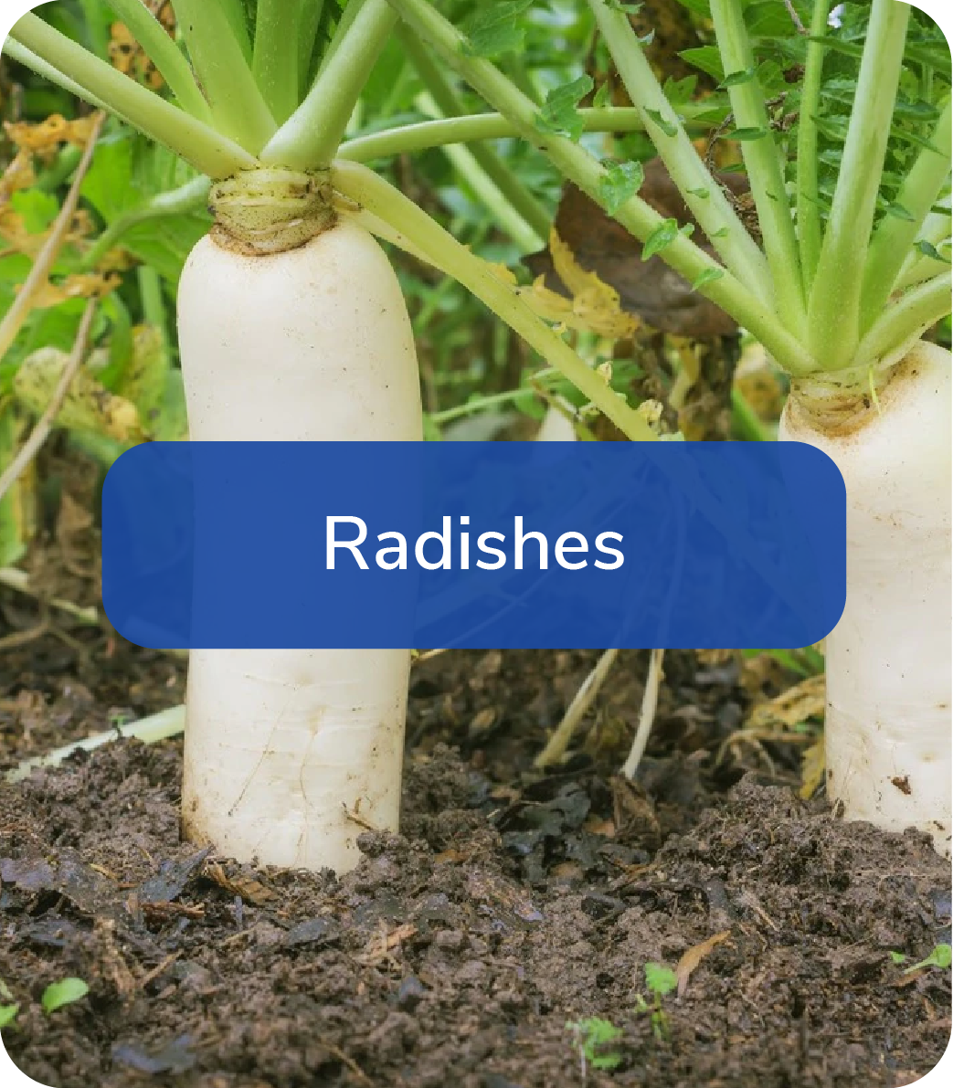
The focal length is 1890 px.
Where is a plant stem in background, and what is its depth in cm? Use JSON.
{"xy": [482, 130], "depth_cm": 59.5}
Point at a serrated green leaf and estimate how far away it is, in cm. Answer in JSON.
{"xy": [565, 109], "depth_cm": 52.4}
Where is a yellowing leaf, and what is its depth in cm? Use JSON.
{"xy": [78, 398], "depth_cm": 79.2}
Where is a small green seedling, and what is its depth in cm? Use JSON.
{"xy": [657, 991], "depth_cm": 52.9}
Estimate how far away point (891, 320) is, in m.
0.578
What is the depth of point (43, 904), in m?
0.556
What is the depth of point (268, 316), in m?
0.563
